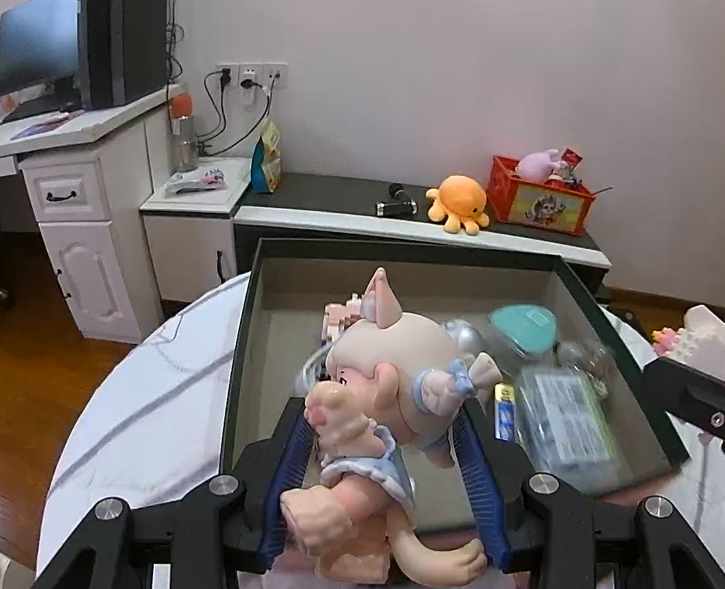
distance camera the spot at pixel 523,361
Roughly 0.9 feet.
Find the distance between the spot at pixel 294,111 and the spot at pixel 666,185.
About 5.0 feet.
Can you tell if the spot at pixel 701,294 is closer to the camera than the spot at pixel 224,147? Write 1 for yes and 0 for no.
0
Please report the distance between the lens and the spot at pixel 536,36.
Its depth is about 3.4 feet.
